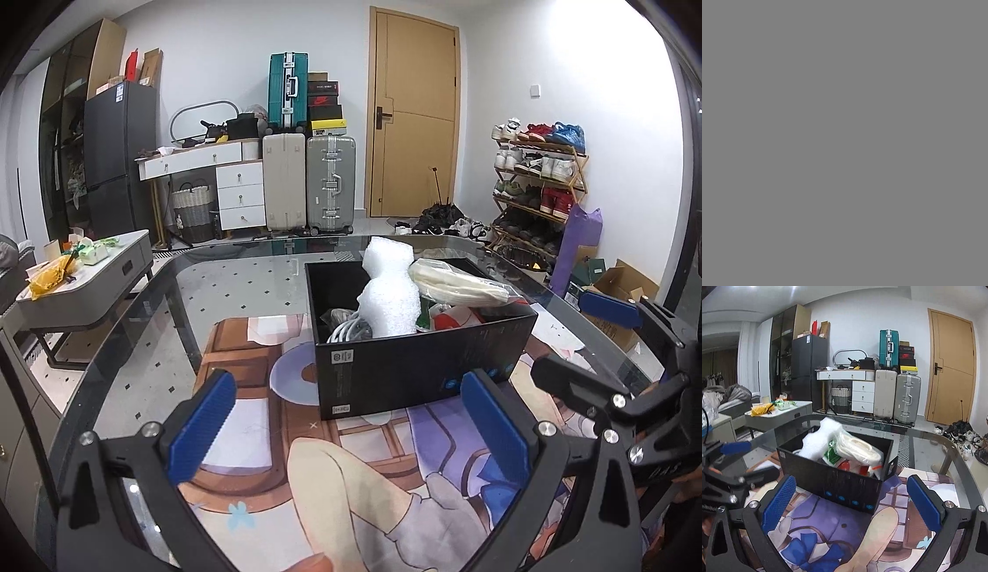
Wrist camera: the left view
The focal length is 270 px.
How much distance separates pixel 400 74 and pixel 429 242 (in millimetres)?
2241

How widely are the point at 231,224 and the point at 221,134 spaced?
2.269 feet

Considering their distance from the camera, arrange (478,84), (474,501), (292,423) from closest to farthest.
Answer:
(474,501), (292,423), (478,84)

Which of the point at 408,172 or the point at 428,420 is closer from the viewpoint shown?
the point at 428,420

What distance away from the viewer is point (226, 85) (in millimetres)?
1575

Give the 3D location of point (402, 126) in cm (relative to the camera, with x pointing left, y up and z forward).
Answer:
(-48.3, 151.5, 210.7)

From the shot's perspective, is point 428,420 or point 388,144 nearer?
point 428,420

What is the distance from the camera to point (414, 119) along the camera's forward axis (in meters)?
2.08

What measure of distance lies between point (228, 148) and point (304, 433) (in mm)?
1918

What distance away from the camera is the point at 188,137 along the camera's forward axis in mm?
1592

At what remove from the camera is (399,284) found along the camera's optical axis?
0.19m

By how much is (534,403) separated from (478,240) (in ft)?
6.46

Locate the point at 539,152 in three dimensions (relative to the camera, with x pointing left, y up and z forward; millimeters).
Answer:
(-1253, 916, 1265)

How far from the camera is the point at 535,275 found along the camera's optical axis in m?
0.87

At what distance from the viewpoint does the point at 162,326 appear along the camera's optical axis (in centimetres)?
30.6

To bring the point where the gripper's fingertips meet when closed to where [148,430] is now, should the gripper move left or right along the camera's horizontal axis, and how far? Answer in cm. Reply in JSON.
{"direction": "left", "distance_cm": 5.9}

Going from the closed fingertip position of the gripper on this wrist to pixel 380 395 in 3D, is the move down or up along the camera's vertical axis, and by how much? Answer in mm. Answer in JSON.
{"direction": "down", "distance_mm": 38}

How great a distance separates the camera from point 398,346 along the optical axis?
0.523 feet

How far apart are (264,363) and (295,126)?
6.153ft

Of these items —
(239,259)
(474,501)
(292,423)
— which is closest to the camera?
(474,501)

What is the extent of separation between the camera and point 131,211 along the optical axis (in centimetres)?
148.8

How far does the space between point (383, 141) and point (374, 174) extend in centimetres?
32.4

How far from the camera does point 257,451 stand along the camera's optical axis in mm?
155

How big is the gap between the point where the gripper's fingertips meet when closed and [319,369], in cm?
3.3

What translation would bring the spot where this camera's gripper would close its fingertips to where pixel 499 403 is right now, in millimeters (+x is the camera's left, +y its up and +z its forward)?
(-52, -3, -54)

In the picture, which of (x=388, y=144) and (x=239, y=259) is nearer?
(x=239, y=259)

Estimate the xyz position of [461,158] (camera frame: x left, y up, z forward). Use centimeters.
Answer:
(-113.5, 135.5, 232.6)
